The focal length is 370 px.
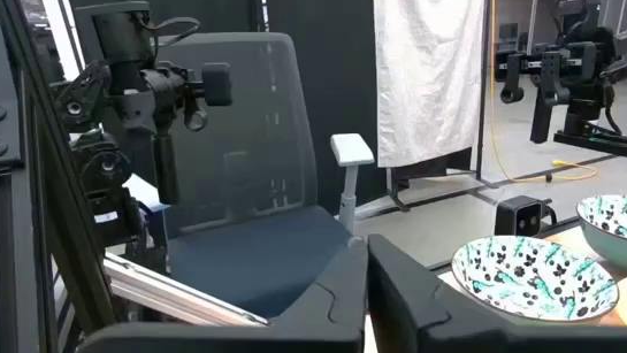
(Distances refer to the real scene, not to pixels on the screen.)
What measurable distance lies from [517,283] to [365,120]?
2565 mm

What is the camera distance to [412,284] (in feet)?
0.232

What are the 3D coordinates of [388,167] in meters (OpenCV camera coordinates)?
(0.614, -0.072, 3.023)

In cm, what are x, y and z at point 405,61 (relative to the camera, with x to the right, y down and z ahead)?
(71.6, -88.9, 287.8)

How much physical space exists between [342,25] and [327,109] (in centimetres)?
58.4

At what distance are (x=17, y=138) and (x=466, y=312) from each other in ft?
0.728

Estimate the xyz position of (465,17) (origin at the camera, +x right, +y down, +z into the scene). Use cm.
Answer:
(125.6, -130.8, 304.6)

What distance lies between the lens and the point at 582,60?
71.0 cm

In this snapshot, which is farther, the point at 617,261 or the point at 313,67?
the point at 313,67

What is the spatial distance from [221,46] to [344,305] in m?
0.872

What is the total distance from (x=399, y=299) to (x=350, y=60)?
9.029 feet

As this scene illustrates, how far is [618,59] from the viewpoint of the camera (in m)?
0.726

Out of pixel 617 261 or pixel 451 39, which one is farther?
pixel 451 39

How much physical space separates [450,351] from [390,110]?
2954 mm

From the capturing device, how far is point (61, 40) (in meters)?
2.275

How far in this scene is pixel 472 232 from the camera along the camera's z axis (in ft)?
7.789

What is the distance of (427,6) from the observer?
2889 millimetres

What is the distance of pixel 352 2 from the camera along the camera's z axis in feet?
8.580

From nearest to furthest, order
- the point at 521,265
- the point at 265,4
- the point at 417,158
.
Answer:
the point at 521,265 < the point at 265,4 < the point at 417,158

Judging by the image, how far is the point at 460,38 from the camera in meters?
3.051

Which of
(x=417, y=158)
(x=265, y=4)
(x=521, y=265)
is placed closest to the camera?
(x=521, y=265)

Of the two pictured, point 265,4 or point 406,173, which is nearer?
point 265,4

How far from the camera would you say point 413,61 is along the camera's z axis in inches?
114.37
